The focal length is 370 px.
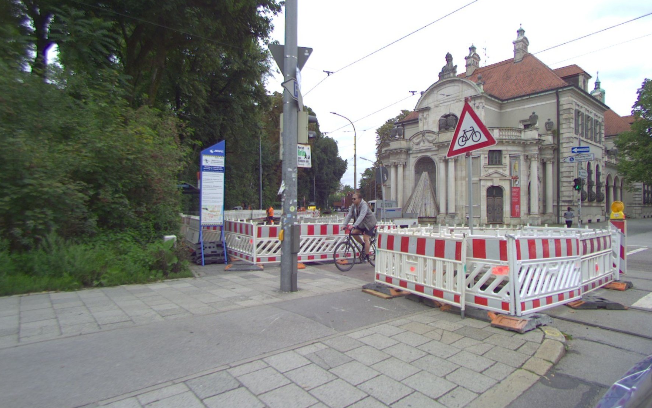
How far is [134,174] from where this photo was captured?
8865mm

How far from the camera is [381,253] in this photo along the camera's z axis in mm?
6696

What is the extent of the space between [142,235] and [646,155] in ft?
108

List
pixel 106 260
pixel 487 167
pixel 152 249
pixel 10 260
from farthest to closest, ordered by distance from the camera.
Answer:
pixel 487 167 > pixel 152 249 > pixel 106 260 > pixel 10 260

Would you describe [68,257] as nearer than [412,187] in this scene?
Yes

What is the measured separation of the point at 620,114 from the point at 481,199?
44.3 meters

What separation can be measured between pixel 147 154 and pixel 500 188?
118 ft

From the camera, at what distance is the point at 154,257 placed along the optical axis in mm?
7574

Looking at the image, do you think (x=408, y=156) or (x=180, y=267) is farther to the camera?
(x=408, y=156)

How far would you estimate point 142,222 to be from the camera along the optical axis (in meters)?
8.92

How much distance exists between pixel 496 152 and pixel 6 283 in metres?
35.9

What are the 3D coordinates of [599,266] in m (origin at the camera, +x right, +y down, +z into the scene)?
(4.85, 1.06, 6.43)

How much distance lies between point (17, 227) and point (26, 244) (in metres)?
0.52

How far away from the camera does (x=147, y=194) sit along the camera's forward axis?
31.4 feet

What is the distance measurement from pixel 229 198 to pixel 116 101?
1344 inches

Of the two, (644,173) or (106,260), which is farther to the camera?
(644,173)

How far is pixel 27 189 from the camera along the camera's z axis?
6.32m

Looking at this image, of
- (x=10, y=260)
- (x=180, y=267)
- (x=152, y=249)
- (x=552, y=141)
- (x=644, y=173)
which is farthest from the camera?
(x=552, y=141)

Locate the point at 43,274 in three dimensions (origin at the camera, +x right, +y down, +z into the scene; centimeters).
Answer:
(-482, 115, 634)

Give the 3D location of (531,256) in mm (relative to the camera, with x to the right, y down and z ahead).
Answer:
(2685, 662, 4746)

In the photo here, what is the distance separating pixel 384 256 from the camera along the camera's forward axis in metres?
6.60

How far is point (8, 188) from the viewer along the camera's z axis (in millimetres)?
6418

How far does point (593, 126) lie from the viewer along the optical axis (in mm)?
37128
